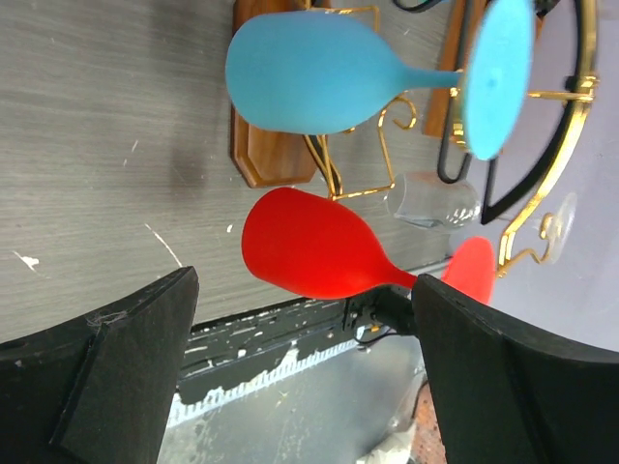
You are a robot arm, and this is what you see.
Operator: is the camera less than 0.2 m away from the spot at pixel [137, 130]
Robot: no
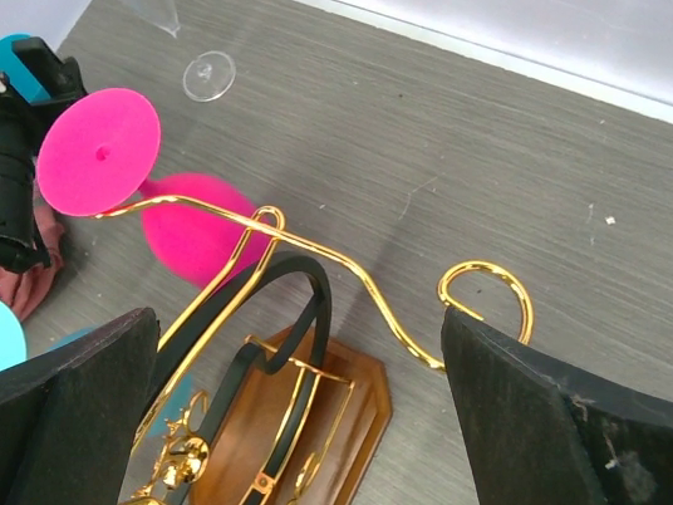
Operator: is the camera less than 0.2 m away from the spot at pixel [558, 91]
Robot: no
